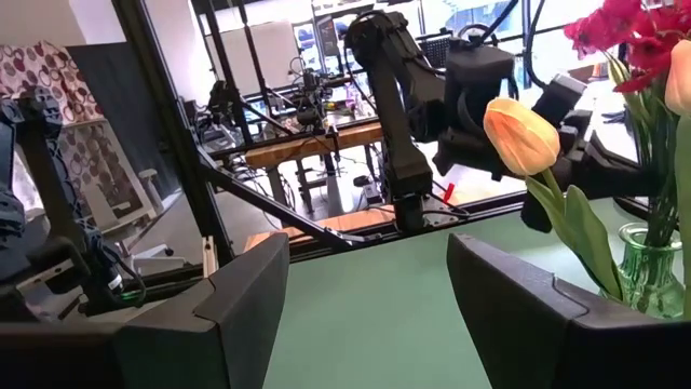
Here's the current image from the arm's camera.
Question: If I want the fingers aimed exactly at the leaf at pixel x=594, y=252, how do I shift them without going forward? Use centimeters. Format: JSON Positive means right and up.
Answer: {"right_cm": 13.1, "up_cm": -4.6}

Question: If I want the fingers aimed exactly at the rosebud at pixel x=522, y=134, how do I shift them without going forward? Use centimeters. Format: JSON Positive means right and up.
Answer: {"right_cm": 8.4, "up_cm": 1.9}

Question: Suppose you drive the end effector forward by 4 cm. Would you still come up short of the rosebud at pixel x=522, y=134? Format: JSON
Answer: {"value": true}

Question: How far does the hand have to reach forward to get level with the leaf at pixel x=594, y=252? Use centimeters. Format: JSON
Answer: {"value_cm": 7.7}

